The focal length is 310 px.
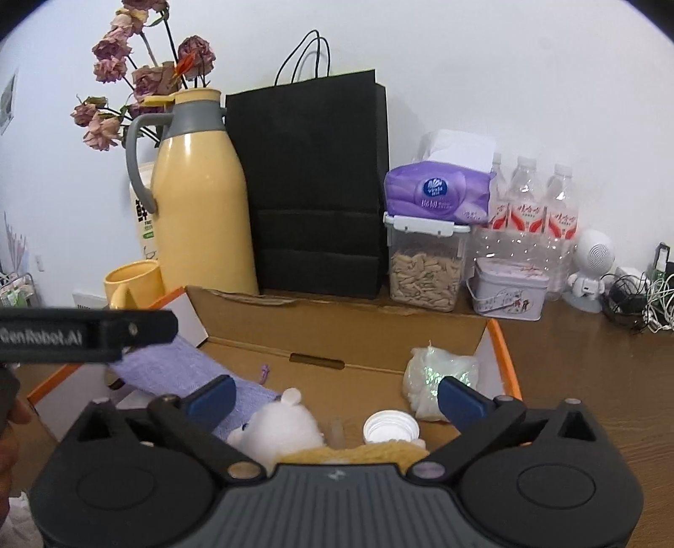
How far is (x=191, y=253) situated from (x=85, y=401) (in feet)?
0.725

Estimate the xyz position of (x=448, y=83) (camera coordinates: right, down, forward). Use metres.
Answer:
(0.179, -0.356, 0.391)

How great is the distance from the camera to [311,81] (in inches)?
14.07

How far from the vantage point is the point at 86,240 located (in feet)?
2.599

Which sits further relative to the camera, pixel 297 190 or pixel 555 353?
pixel 297 190

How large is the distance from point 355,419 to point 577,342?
1.050 ft

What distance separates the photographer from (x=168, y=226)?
1.114 ft

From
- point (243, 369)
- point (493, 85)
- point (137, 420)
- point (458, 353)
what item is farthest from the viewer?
point (493, 85)

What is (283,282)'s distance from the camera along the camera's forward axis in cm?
49.9

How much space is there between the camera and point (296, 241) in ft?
1.530

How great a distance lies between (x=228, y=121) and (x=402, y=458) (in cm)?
51.0

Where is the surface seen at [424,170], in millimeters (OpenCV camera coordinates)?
(109, -167, 358)

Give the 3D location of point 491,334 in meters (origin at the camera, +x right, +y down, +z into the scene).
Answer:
(0.125, 0.025, 0.233)

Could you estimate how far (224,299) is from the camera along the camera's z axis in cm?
32.2

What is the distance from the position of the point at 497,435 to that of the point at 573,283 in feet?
1.716

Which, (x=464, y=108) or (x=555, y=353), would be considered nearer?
(x=555, y=353)

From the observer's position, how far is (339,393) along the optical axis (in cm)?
27.7

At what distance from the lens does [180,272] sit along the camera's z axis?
1.199ft

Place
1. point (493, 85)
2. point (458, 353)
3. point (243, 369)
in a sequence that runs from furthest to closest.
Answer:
point (493, 85) → point (243, 369) → point (458, 353)

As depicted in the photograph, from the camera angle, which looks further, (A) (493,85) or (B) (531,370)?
(A) (493,85)

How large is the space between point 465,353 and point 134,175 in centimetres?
40.6

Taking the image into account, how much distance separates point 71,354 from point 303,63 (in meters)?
0.568

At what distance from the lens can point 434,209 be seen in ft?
1.185
